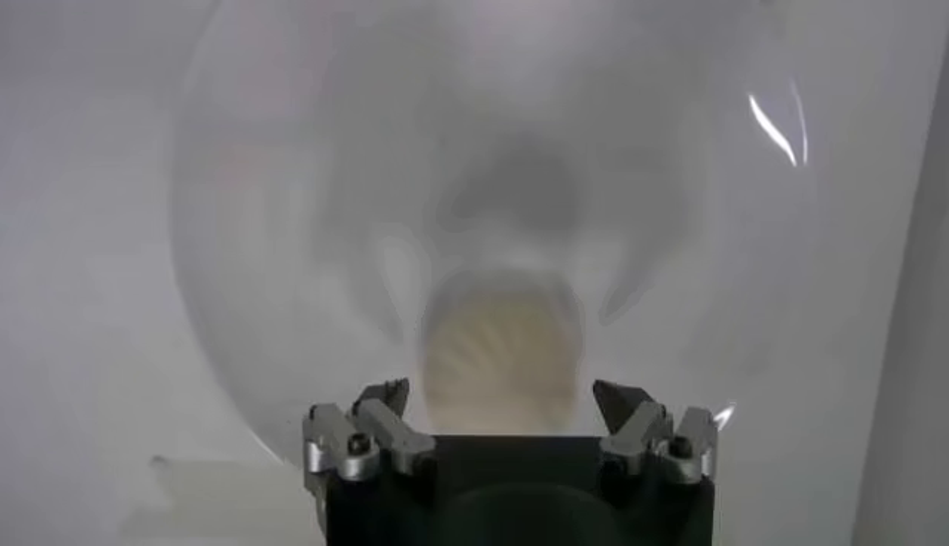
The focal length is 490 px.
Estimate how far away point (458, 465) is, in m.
0.151
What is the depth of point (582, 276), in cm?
26.4
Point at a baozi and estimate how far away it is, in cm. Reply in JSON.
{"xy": [501, 349], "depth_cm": 26.1}
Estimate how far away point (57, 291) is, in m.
0.226
